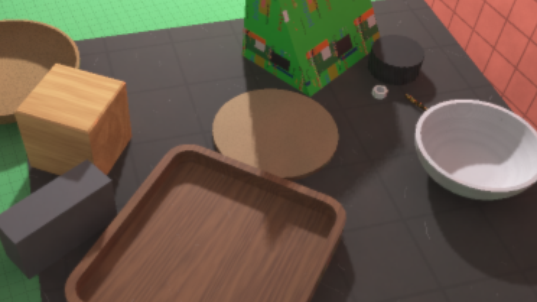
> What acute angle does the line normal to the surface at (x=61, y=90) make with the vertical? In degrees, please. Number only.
0
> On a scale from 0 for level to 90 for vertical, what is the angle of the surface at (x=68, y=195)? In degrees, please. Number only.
0
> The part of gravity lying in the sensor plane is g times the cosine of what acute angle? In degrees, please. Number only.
46
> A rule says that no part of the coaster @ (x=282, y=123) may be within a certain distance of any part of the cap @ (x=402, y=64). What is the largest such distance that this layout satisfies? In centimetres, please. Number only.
5.9
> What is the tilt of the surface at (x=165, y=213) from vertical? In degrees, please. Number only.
90
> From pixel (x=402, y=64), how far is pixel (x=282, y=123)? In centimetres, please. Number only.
10.6
